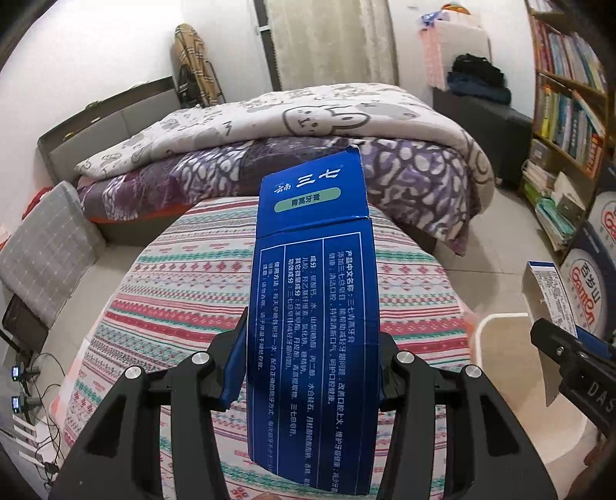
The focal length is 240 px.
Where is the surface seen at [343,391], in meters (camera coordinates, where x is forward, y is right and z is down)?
(0.076, 0.015, 0.050)

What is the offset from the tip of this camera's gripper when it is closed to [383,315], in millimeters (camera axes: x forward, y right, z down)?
(145, 100, 40)

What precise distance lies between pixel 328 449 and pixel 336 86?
68.61 inches

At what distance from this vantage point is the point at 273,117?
0.543m

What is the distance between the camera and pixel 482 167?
41.1cm

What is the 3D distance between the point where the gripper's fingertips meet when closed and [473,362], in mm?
233

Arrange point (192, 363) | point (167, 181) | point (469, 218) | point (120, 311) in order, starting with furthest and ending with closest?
point (167, 181)
point (469, 218)
point (120, 311)
point (192, 363)

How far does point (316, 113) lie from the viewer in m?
0.505

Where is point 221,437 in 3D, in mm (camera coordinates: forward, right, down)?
(192, -90, 201)

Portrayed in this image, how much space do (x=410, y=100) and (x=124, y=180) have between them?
122.7cm

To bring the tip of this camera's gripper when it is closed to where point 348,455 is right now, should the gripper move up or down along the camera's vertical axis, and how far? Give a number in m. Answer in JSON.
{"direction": "down", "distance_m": 0.041}

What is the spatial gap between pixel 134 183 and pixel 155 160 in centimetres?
12.1

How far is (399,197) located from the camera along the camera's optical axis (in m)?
0.462

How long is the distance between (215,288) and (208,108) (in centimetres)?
215.4

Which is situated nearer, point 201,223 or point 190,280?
point 190,280

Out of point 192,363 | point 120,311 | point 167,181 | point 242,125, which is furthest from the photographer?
point 167,181

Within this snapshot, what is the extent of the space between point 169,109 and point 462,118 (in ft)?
8.176

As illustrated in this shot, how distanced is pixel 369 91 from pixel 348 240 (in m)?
1.313

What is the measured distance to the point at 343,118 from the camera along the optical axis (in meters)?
0.479

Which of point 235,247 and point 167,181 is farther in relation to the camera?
point 167,181

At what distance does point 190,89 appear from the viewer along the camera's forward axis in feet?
5.881

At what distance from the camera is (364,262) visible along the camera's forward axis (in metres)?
0.093

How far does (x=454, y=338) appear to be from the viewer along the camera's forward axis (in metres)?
0.230

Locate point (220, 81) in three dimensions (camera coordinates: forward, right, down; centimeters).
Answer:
(212.2, -97.5, -205.3)

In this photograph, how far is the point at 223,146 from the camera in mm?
626

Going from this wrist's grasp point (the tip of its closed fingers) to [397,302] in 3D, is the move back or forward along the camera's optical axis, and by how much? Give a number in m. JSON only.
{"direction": "forward", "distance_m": 0.155}

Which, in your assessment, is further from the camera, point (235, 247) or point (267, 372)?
point (235, 247)
